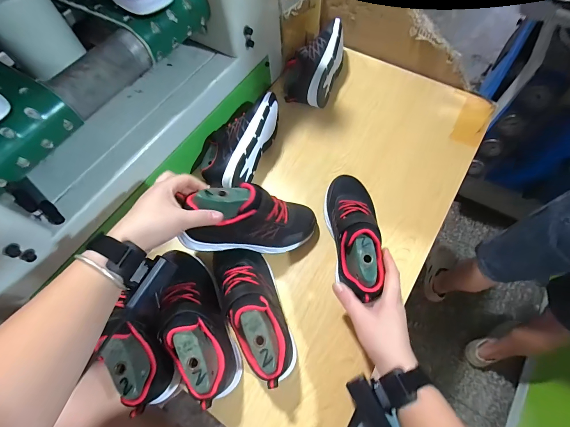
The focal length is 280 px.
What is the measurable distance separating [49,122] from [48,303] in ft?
0.775

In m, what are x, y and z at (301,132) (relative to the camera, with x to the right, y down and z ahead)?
(0.036, -0.178, 0.627)

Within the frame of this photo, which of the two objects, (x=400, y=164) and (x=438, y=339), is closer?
(x=400, y=164)

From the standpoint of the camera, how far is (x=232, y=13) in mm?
483

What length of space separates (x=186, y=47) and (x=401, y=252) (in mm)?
558

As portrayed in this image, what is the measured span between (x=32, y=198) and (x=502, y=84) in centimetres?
144.9

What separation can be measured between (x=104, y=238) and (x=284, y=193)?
1.070 feet

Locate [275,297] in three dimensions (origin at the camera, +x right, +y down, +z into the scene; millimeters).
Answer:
(-15, 129, 439)

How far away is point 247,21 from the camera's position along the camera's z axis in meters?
0.517

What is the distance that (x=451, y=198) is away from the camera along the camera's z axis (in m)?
0.538

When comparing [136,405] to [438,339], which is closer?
[136,405]

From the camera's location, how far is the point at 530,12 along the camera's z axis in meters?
1.162

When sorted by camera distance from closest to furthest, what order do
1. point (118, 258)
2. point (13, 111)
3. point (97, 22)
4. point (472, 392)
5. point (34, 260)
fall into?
point (118, 258) → point (13, 111) → point (34, 260) → point (97, 22) → point (472, 392)

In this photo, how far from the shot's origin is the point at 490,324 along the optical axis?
3.824 ft

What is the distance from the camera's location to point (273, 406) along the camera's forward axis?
1.355 ft

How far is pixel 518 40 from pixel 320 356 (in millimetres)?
1418

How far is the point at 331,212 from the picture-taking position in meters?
0.496

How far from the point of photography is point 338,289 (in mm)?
410

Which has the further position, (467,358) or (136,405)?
(467,358)

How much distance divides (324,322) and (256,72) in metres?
0.523

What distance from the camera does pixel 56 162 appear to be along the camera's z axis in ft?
1.501

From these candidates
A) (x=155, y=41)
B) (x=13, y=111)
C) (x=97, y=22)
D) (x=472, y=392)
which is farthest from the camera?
(x=472, y=392)

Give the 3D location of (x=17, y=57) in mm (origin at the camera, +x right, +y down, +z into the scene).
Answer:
(-392, -229, 416)
